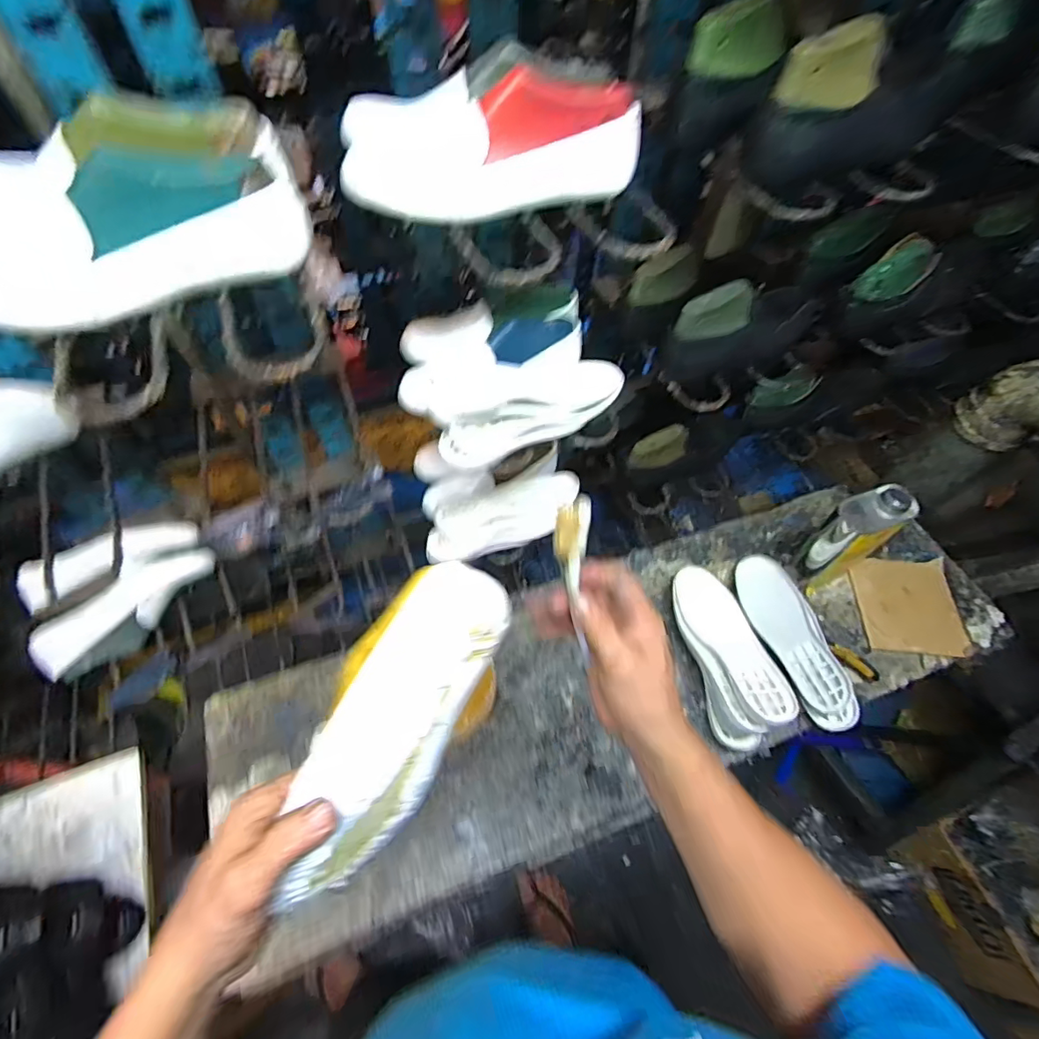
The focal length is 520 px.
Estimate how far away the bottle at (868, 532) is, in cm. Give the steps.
Edge pixels: (805, 586), (919, 503)
True size across the view ≈ 21.4 cm
Size in the image = √((919 - 805)² + (586 - 503)²) = 141 px
Depth = focal length · true size / size in the image = 520 · 21.4 / 141 = 78.9 cm
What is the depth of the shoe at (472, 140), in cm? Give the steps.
Edge pixels: (340, 171), (641, 118)
True size across the view ≈ 26.3 cm
Size in the image = √((641 - 340)² + (171 - 118)²) = 306 px
Depth = focal length · true size / size in the image = 520 · 26.3 / 306 = 44.7 cm
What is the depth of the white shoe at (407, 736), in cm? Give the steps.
Edge pixels: (462, 562), (283, 913)
True size across the view ≈ 28.0 cm
Size in the image = √((462 - 283)² + (913 - 562)²) = 394 px
Depth = focal length · true size / size in the image = 520 · 28.0 / 394 = 37.0 cm
